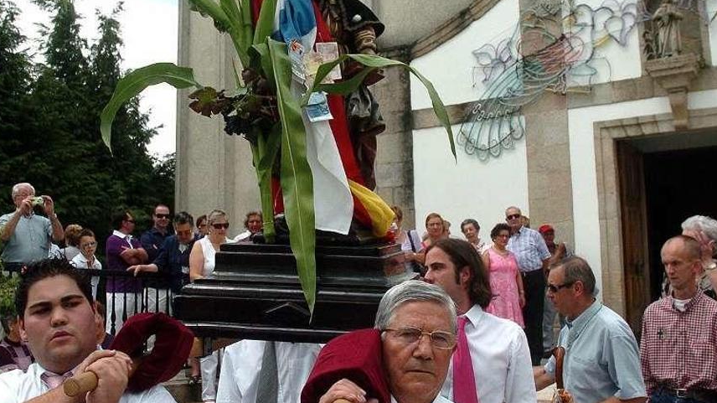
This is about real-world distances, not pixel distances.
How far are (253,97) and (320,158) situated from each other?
34 cm

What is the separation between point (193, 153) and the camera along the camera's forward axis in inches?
506

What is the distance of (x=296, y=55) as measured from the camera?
2726mm

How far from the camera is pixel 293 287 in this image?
256 centimetres

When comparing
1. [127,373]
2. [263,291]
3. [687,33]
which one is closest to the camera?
[127,373]

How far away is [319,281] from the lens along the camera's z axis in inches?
101

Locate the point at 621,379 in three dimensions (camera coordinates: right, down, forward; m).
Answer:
(1.22, 0.82, 3.54)

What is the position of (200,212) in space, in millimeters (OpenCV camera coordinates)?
(-2633, 182, 12768)

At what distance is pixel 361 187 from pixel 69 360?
119 cm

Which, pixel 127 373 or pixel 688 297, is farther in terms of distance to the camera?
pixel 688 297

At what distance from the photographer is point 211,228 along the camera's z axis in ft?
24.5

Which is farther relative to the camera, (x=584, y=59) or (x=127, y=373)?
(x=584, y=59)

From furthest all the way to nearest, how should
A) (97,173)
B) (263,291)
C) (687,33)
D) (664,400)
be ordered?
(97,173) → (687,33) → (664,400) → (263,291)

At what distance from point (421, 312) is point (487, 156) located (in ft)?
28.3

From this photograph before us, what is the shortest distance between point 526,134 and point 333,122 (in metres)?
7.95

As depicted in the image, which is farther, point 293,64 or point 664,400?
point 664,400

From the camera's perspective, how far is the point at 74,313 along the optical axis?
246cm

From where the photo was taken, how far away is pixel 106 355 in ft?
6.90

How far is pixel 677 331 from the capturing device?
4.07 meters

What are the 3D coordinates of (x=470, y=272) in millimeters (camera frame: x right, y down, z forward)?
(479, 305, 3282)

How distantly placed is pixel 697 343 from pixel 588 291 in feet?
2.27

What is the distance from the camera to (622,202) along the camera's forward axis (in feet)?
33.2

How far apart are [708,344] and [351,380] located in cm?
278
